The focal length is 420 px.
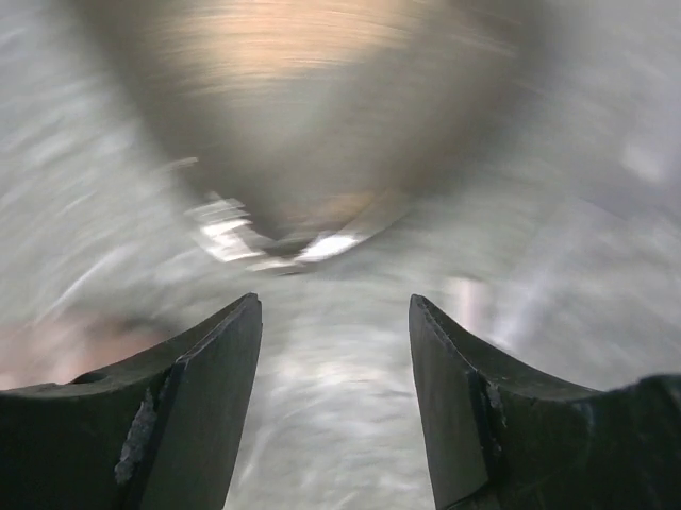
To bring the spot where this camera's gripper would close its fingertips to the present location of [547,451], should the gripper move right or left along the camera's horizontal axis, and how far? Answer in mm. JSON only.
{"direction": "right", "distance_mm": 30}

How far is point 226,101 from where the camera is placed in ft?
1.229

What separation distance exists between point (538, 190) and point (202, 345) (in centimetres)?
27.3

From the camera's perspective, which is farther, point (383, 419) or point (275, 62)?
point (275, 62)

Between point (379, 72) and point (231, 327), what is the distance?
278mm

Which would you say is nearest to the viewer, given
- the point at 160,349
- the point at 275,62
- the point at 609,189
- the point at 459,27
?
the point at 160,349

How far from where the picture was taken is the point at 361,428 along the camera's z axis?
33.7 cm

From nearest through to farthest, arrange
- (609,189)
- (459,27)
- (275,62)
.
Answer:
(609,189) < (459,27) < (275,62)

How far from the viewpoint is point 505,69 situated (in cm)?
30.5

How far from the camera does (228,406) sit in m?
0.110

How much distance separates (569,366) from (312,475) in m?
0.223

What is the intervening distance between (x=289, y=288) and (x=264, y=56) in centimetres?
20.1

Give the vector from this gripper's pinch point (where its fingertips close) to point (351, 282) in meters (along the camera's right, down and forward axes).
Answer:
(0.008, 0.005, 0.191)

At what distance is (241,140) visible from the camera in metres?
0.371

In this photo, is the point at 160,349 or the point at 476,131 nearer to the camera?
the point at 160,349

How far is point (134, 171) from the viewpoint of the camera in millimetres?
409

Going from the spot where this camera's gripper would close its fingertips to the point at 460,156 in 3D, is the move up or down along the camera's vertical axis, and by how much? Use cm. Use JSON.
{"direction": "up", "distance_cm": 9.1}

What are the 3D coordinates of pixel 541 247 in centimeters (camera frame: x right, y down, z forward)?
(13.8, -0.4, 29.8)

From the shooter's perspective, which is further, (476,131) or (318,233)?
(318,233)

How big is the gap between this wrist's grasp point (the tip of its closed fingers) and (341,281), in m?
0.194

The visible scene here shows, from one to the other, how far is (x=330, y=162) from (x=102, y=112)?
257 mm

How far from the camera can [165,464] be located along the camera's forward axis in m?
0.074

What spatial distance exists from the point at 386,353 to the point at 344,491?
12.2 cm

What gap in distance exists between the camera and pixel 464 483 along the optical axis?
0.255ft

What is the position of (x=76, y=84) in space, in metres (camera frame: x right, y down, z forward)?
(-0.285, -0.177, 0.434)

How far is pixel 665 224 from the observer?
275 mm

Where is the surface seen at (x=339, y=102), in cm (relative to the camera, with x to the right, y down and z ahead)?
(-0.7, -12.2, 34.0)
